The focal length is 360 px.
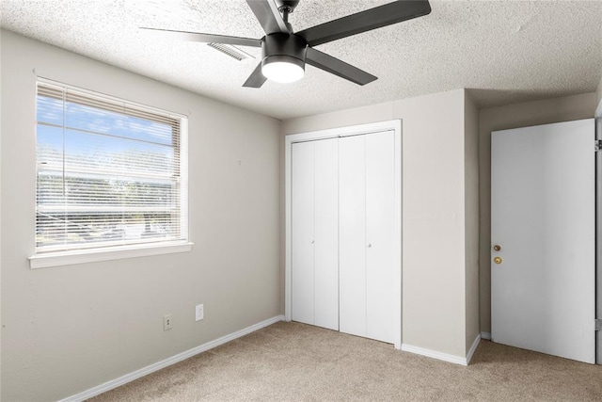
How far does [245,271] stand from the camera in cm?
374

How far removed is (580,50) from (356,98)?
65.6 inches

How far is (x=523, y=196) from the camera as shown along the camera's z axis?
339 centimetres

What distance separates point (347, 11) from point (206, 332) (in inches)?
113

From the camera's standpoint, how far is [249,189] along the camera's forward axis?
3.80 metres

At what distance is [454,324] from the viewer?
3080mm

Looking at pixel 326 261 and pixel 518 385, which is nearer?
pixel 518 385

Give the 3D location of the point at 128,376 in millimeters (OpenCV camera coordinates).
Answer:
(-1299, 1316, 2674)

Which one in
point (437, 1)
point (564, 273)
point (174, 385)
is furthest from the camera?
point (564, 273)

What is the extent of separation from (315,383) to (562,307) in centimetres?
232

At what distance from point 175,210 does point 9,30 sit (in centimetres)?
161

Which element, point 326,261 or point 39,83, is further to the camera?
point 326,261

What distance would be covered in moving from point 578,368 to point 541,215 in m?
1.30

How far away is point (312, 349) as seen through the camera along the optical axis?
3293mm

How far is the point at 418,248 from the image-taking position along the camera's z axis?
10.8ft

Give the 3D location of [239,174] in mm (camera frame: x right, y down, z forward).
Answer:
(-636, -272, 3670)

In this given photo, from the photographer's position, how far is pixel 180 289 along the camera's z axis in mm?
3076

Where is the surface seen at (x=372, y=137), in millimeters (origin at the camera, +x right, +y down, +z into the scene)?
(720, -639, 3602)

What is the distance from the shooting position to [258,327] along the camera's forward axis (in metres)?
3.86

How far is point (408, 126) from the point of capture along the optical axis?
3355 mm

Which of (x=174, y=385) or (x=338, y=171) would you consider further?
(x=338, y=171)

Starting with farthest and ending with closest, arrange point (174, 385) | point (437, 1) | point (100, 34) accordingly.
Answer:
point (174, 385) > point (100, 34) > point (437, 1)

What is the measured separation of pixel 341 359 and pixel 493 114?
2.86m
